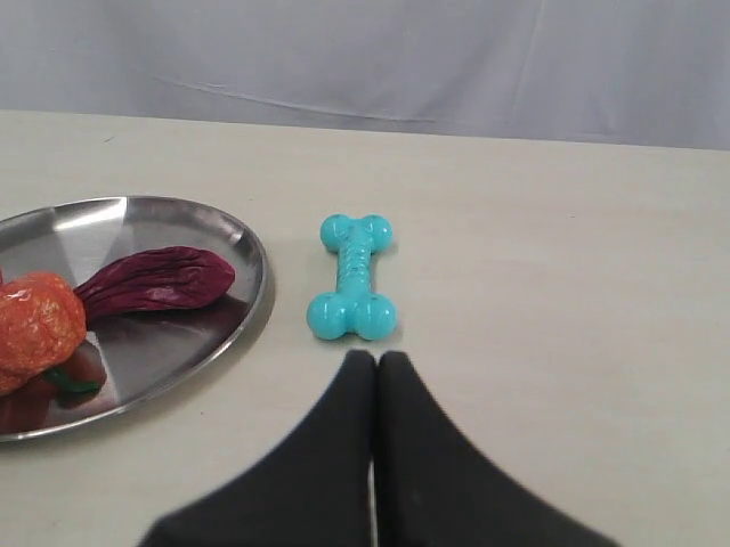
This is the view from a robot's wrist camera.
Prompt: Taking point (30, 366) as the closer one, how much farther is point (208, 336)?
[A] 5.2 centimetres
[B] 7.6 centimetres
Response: B

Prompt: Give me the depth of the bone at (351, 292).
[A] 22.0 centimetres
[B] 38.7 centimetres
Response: B

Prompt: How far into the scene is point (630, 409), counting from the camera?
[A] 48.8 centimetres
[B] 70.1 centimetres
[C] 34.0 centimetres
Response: C

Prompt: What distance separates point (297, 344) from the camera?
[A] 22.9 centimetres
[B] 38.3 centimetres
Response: B

